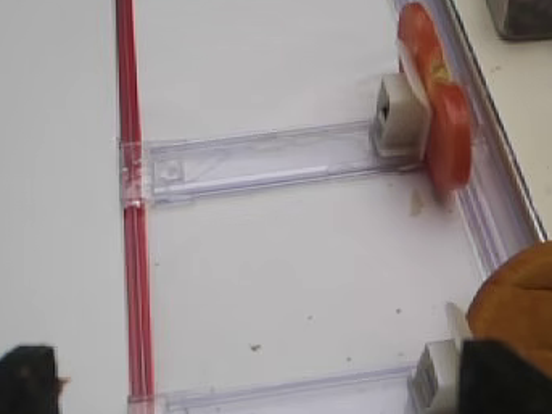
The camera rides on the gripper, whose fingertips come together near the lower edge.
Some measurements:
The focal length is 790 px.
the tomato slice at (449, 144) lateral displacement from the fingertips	8.8 cm to the right
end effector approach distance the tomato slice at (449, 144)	23.2 cm
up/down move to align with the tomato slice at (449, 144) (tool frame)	2.8 cm down
